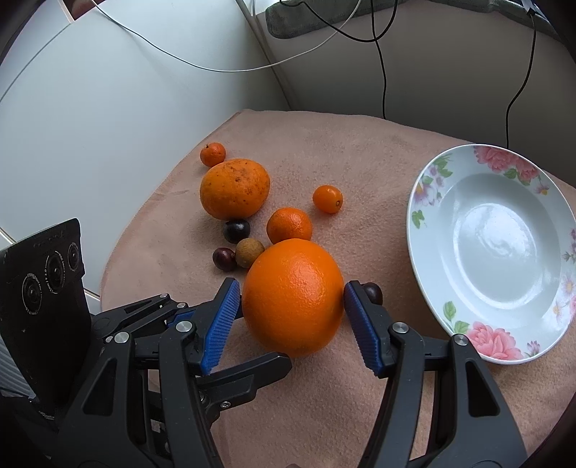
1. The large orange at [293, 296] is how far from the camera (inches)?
4.3
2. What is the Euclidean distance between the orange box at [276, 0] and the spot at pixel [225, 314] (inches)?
not found
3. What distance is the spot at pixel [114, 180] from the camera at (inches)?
10.9
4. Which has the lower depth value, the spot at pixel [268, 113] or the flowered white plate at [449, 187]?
flowered white plate at [449, 187]
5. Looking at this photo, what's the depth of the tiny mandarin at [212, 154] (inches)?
12.1
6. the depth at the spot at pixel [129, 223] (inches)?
12.8
